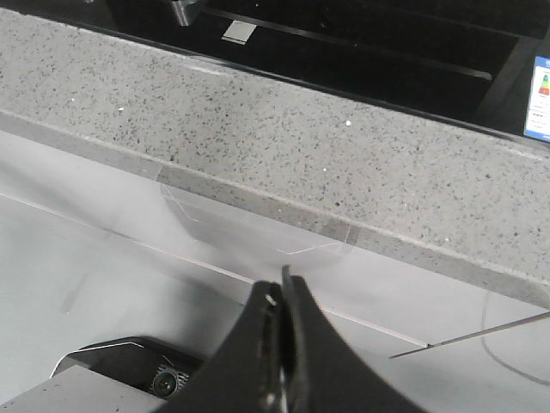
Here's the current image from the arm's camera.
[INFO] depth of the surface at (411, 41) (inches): 11.8
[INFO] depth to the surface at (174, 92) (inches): 11.8
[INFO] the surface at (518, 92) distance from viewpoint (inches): 11.0
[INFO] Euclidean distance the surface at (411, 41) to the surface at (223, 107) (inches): 5.5
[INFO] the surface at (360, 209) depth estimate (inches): 10.2
